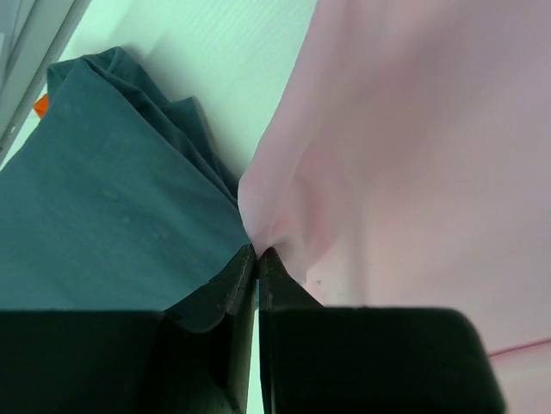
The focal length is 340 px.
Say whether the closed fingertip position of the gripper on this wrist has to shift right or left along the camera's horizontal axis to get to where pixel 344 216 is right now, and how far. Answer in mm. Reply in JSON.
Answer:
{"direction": "right", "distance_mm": 58}

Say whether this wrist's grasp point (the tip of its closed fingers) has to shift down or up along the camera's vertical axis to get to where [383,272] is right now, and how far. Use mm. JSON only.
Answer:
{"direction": "down", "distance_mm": 29}

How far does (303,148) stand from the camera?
0.227m

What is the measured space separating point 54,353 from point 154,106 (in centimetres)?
22.4

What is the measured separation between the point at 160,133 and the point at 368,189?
0.147m

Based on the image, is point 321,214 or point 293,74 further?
point 321,214

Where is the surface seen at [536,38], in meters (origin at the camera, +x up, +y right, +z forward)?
(0.086, 0.132, 0.166)

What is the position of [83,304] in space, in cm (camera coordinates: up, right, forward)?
(-7.4, -15.1, 26.8)

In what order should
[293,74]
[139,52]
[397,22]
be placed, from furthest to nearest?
[139,52]
[293,74]
[397,22]

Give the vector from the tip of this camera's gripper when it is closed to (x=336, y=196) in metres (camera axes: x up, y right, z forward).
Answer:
(0.028, 0.051, 0.090)

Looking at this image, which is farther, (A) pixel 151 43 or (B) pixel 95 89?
(A) pixel 151 43

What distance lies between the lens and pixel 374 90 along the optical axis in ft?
0.671

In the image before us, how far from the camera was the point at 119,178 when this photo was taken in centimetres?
21.5

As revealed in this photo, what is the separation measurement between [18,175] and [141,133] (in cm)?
9.4

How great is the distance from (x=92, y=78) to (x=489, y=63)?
8.69 inches

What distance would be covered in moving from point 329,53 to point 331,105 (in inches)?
1.23

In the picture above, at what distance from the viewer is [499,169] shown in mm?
197

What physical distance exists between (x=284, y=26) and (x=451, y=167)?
136 millimetres

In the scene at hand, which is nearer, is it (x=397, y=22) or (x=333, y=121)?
(x=397, y=22)

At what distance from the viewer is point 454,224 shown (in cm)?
22.0

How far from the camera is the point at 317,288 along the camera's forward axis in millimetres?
266

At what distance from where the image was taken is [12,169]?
8.68 inches

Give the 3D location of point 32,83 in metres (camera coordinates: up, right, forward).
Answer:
(0.120, -0.223, 0.309)

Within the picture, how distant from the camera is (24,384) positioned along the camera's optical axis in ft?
0.097

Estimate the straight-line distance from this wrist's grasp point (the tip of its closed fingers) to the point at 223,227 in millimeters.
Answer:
81

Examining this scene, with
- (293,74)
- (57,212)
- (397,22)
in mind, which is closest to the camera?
(397,22)

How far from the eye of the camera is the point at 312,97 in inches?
8.34
